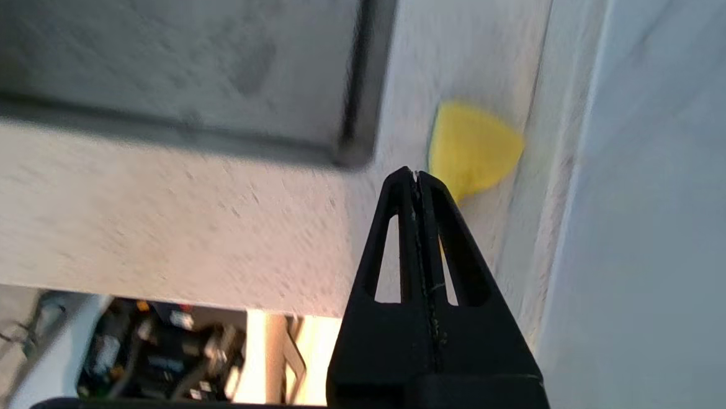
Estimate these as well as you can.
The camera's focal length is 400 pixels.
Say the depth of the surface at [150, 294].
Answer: About 274 millimetres.
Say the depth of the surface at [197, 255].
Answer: About 274 millimetres.
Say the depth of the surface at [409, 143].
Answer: About 281 millimetres.
